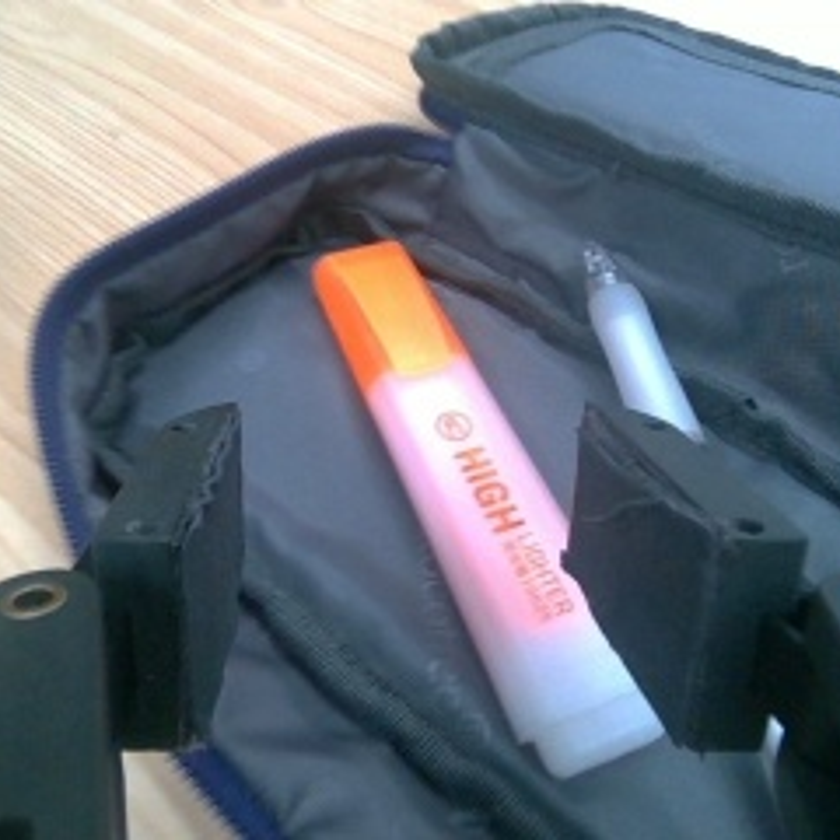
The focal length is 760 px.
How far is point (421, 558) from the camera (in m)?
0.150
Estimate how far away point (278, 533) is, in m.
0.152
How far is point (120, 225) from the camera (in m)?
0.231
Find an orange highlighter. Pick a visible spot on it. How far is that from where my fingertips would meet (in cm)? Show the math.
Where the fingertips would meet: at (404, 477), depth ≈ 11.2 cm
Orange highlighter: at (491, 519), depth ≈ 14.0 cm
Forward = object depth − fingertip depth = 14.0 − 11.2 = 2.8 cm
Right of the fingertips ≈ 1.8 cm
Down from the fingertips ≈ 1.0 cm
Total distance = √(forward² + right² + down²) = √(2.8² + 1.8² + 1.0²) = 3.5 cm
